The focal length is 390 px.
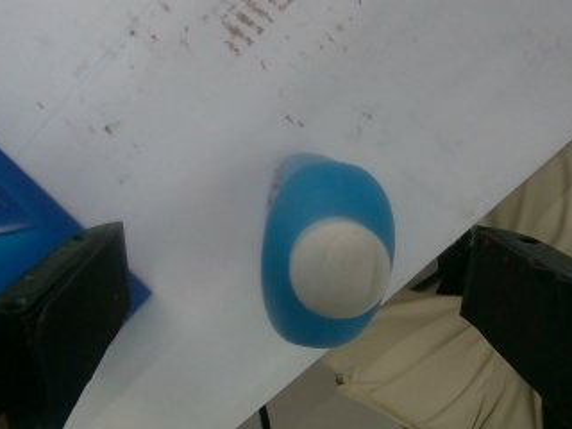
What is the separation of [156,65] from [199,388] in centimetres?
25.0

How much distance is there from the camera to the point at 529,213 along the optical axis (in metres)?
0.375

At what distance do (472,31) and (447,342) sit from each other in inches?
10.57

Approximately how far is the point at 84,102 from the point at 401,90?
227 mm

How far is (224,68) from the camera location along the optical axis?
27.0 cm

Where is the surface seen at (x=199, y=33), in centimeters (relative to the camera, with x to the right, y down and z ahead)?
(-6.1, -12.6, 26.5)

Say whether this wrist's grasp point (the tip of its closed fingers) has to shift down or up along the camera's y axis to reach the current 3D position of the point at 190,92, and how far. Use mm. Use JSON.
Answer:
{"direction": "up", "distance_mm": 95}

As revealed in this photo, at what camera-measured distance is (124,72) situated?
0.881 feet

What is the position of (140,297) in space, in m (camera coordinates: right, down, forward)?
(-0.109, 0.062, 0.280)

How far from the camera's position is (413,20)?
268 mm

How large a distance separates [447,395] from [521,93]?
0.279 meters

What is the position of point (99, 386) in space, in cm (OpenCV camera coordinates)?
(-15.3, 14.1, 30.5)

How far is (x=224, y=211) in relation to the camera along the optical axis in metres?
0.286

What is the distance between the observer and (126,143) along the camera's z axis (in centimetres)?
27.6

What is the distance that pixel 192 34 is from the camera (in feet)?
0.868

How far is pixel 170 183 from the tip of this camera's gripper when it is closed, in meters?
0.191

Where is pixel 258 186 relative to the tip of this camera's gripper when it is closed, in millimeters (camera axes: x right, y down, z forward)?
(-21, -28, 169)

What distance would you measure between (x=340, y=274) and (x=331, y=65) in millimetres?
204

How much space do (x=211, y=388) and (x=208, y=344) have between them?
0.039 meters

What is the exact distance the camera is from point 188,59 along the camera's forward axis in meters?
0.268

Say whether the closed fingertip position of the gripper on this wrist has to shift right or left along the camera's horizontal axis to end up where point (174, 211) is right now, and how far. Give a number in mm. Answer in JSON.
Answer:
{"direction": "left", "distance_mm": 84}

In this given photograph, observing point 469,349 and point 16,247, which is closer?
point 16,247

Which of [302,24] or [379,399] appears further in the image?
[379,399]

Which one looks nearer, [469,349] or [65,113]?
[65,113]

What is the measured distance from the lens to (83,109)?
0.274 metres
